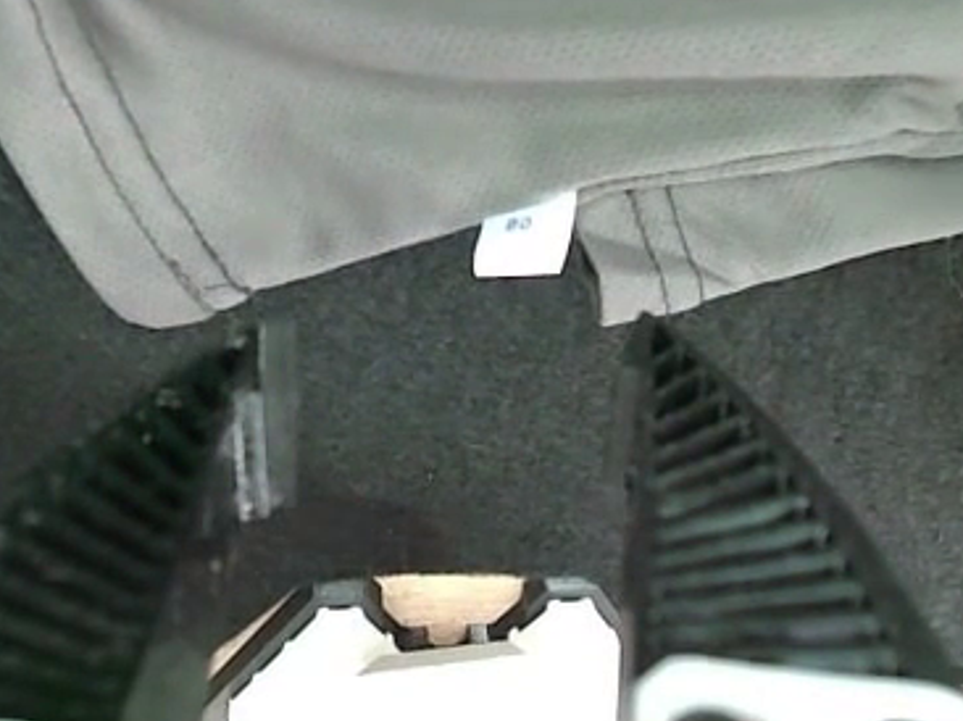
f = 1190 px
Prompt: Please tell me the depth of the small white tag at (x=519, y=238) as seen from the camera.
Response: approximately 193 millimetres

